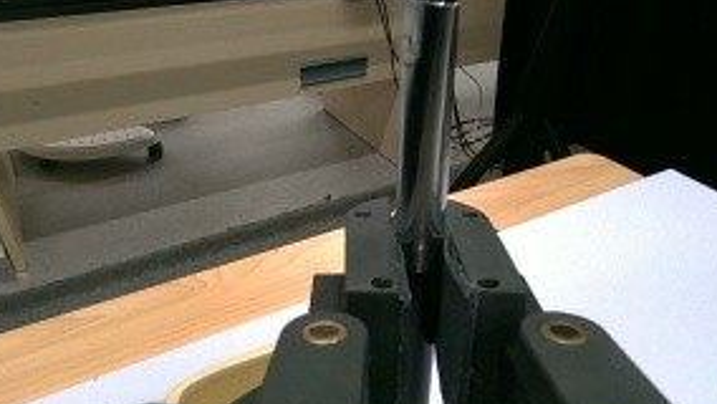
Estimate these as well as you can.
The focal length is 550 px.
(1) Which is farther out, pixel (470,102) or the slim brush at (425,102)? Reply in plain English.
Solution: It would be pixel (470,102).
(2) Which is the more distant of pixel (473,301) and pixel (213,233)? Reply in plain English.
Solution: My answer is pixel (213,233).
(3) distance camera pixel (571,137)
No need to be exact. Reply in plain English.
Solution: 162 cm from the camera.
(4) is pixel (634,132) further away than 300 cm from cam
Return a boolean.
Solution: False
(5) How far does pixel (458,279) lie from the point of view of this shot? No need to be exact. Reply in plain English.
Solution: Roughly 8 cm.
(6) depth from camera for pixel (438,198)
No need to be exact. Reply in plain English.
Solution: Close to 9 cm.
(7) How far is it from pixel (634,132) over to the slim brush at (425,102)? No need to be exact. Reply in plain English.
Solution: I get 159 cm.
